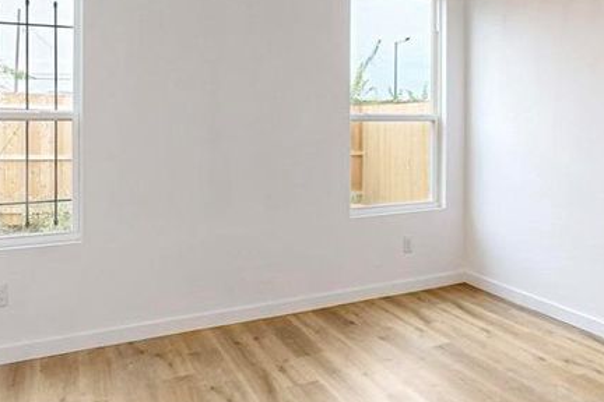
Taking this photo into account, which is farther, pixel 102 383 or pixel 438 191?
pixel 438 191

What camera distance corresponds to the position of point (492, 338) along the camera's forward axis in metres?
3.41

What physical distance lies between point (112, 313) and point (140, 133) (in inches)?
40.0

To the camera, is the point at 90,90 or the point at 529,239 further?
the point at 529,239

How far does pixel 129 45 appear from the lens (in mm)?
3268

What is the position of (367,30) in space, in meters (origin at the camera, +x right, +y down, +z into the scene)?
(0.47, -1.23, 3.99)

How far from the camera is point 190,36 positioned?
3396 millimetres

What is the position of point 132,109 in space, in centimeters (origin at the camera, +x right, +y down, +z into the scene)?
(-95, -53, 332)

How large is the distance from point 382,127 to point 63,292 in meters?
2.28

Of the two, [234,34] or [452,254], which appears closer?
[234,34]

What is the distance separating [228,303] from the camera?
12.3 feet

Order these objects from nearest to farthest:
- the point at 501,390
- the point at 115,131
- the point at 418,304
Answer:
1. the point at 501,390
2. the point at 115,131
3. the point at 418,304

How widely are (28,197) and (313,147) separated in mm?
1674

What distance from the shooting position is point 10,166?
3245 millimetres

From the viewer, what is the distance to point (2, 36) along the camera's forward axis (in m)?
3.13

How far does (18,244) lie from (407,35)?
2839 millimetres

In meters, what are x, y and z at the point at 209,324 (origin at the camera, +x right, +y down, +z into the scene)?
(-0.54, 0.72, 3.69)

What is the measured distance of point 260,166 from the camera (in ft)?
12.1

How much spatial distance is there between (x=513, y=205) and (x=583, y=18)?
135 centimetres

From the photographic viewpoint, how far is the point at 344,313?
12.8ft

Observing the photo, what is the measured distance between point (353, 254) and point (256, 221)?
0.76 metres

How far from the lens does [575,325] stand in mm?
3542

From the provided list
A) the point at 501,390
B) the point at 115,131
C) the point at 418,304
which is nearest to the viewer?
the point at 501,390
